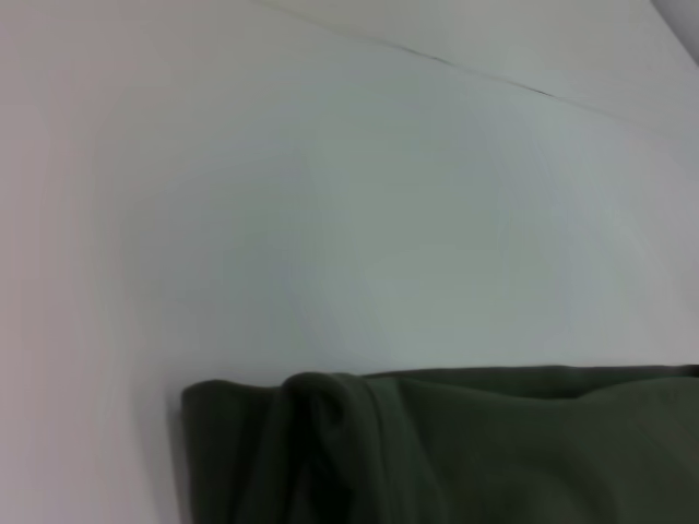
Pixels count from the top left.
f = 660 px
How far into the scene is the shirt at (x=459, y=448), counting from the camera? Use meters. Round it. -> ~0.24 m
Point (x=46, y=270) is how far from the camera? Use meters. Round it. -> ~0.21 m
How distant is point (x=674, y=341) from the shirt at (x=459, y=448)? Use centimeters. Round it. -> ~24 cm
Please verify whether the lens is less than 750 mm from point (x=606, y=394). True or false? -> true
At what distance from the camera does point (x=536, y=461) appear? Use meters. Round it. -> ~0.26 m
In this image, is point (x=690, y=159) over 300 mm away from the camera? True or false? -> true
